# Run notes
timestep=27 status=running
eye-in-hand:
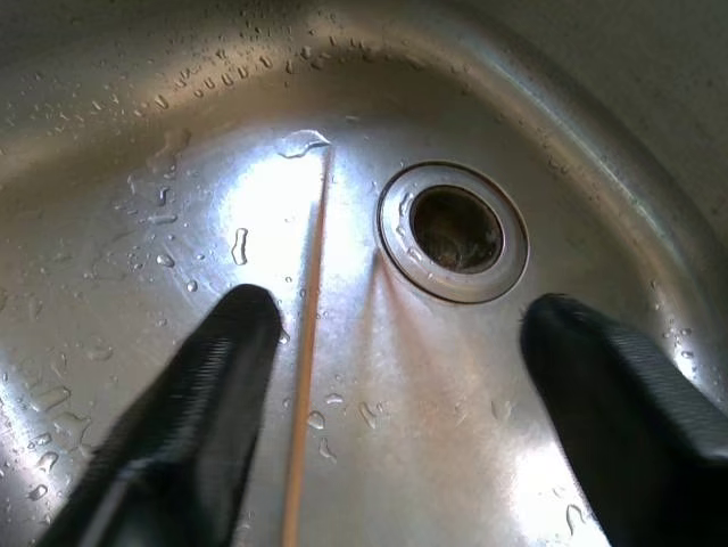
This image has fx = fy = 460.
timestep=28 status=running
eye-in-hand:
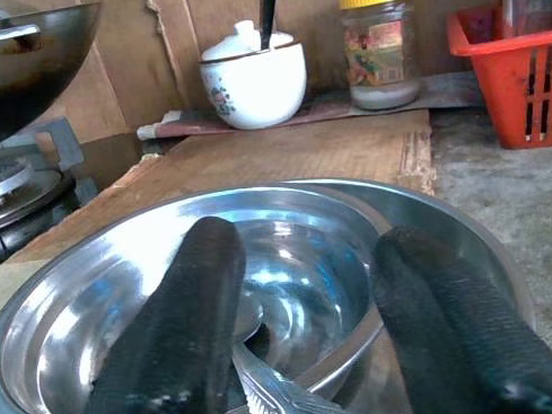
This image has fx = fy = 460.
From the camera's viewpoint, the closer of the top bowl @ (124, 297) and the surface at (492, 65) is the top bowl @ (124, 297).
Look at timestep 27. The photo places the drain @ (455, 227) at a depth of thirty centimetres.
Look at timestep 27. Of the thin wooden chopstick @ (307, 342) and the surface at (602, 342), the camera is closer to the surface at (602, 342).
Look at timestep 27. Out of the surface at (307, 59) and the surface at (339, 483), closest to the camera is the surface at (339, 483).
